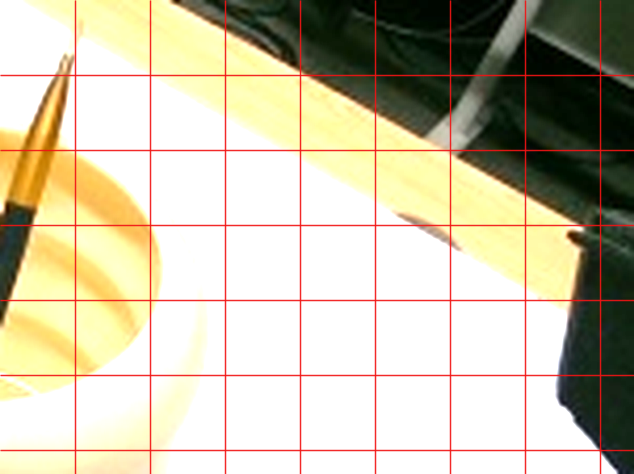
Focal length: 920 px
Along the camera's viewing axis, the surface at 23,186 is 19.3 cm out.
